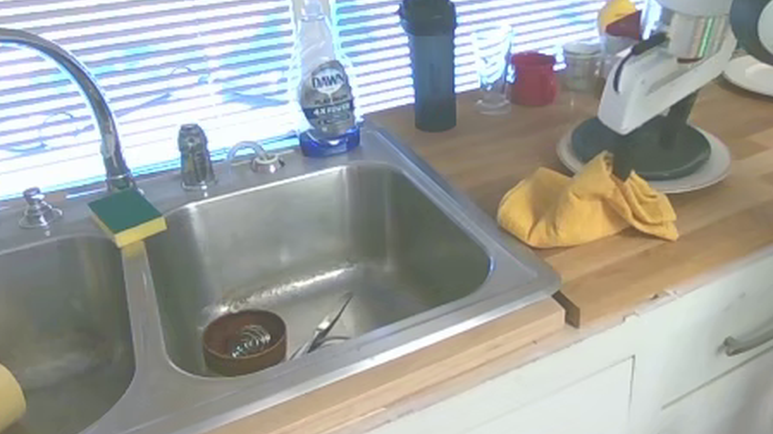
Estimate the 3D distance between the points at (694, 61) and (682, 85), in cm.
4.4
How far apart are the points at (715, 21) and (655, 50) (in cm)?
6.3
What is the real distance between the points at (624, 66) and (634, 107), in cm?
5.0
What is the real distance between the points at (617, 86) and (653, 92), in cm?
4.8
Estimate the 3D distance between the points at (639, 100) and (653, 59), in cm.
4.3
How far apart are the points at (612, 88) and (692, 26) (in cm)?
9.7
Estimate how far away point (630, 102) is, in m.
0.681
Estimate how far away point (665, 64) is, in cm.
68.7
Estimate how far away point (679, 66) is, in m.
0.718
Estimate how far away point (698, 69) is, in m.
0.750
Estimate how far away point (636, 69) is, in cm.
67.1
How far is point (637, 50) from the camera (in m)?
0.662
